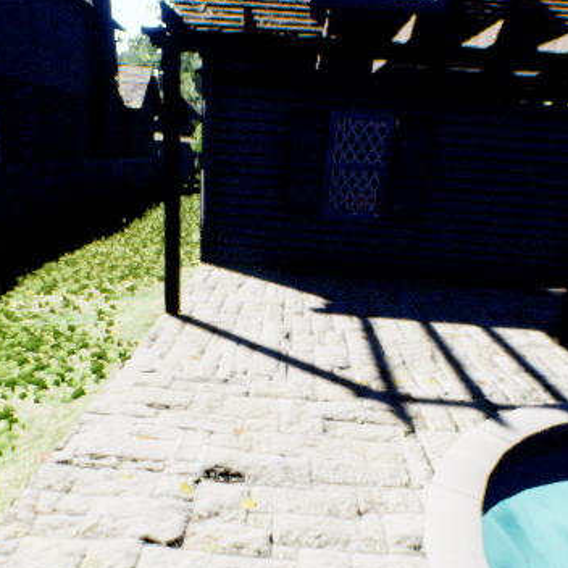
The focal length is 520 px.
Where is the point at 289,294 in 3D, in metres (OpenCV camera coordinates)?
(0.07, 0.21, 7.76)

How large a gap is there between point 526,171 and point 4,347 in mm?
8217

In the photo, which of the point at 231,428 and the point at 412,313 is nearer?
the point at 231,428

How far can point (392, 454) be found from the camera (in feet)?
11.9

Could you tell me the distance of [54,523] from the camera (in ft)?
8.66

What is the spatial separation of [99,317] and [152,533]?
379cm

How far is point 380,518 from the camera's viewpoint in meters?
2.92

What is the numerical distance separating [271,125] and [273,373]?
528 centimetres

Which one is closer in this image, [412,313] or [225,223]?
[412,313]

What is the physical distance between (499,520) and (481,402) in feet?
3.42

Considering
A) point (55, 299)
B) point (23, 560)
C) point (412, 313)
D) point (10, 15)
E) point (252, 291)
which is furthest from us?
point (10, 15)

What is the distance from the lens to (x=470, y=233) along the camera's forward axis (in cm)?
928

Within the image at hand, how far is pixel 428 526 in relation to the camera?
111 inches

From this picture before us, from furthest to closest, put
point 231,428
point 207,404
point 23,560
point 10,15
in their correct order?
point 10,15 > point 207,404 > point 231,428 > point 23,560

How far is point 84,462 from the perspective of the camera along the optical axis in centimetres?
323

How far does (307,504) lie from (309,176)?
6.82 m

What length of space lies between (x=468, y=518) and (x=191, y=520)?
164 centimetres

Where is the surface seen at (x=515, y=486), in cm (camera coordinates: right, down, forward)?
(200, 177, 432)

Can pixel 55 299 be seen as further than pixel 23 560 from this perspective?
Yes

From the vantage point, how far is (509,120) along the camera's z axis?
887 cm

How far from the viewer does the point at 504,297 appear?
8.56 m

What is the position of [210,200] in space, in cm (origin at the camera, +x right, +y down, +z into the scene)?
(-129, -135, 924)

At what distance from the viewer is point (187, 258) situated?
30.9 ft
